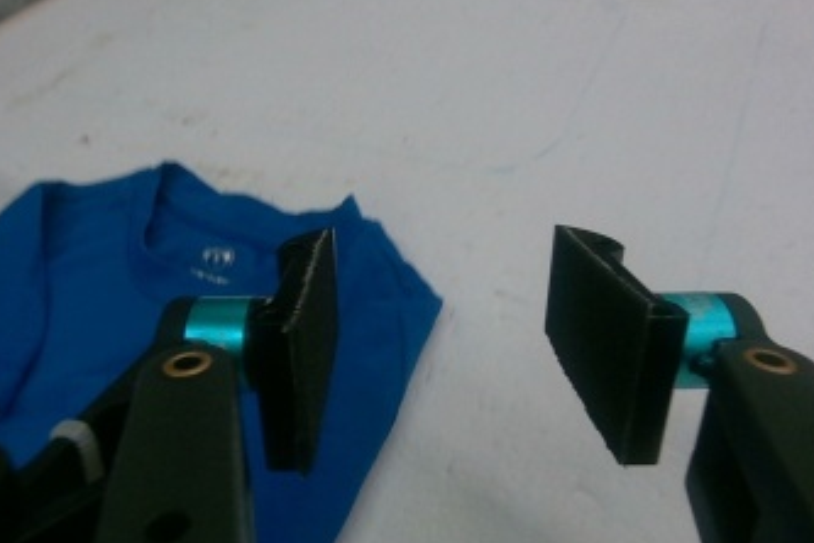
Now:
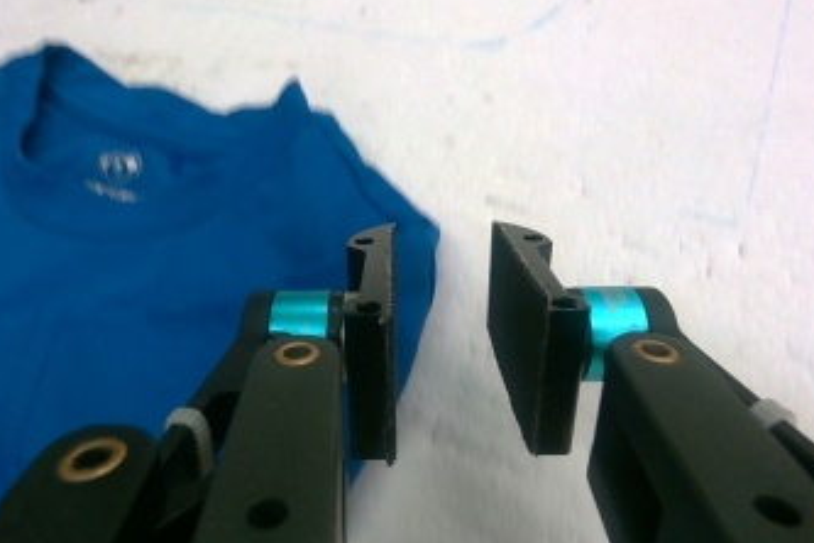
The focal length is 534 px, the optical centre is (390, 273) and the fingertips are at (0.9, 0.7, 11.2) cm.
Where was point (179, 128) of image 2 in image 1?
[260, 226]
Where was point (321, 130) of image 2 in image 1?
[370, 234]
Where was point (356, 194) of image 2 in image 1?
[393, 283]
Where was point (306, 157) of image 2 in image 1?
[358, 254]
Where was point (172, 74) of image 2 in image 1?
[256, 185]
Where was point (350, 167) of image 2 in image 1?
[391, 263]
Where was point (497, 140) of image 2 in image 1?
[505, 247]
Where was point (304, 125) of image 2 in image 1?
[358, 230]
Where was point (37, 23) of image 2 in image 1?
[151, 141]
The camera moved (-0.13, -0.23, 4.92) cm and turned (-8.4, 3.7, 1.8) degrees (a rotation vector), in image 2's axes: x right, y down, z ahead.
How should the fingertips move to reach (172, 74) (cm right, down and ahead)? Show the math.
In image 1: (256, 185)
Lens distortion: small
Corrected for the turn = (256, 185) rotated by (8.4, -3.7, -1.8) degrees = (209, 105)
Parallax in x = 209 − 172 = 37 px
Pixels from centre = 209 − 390 = -181 px
Depth = (focal length × move right − pixels from centre × move ahead) / parallax = (534 × (-0.13) − (-181) × 4.92) / 37 = (-69.42 − (-890.52)) / 37 = 821.1 / 37 = 22.2 cm
Right of the camera = (x − centre x) × depth / focal length = (172 − 390) × 22.2 / 534 = -9.1 cm
Down from the camera = (y − centre y) × depth / focal length = (74 − 273) × 22.2 / 534 = -8.3 cm
From the fingertips = (right, down, depth) − fingertips = (-9.1, -8.3, 22.2) − (0.9, 0.7, 11.2) = (-10.0, -9.0, 11.0) cm
Between the fingers? no
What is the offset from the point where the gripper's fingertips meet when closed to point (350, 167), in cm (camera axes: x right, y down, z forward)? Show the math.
In image 1: (391, 263)
Lens distortion: small, but the parallax is too slight for a reliable depth
Depth by eye ≈ 15.8 cm
Right of the camera = (x − centre x) × depth / focal length = (350 − 390) × 15.8 / 534 = -1.2 cm
Down from the camera = (y − centre y) × depth / focal length = (167 − 273) × 15.8 / 534 = -3.1 cm
From the fingertips = (right, down, depth) − fingertips = (-1.2, -3.1, 15.8) − (0.9, 0.7, 11.2) = (-2.1, -3.8, 4.6) cm
Between the fingers? no
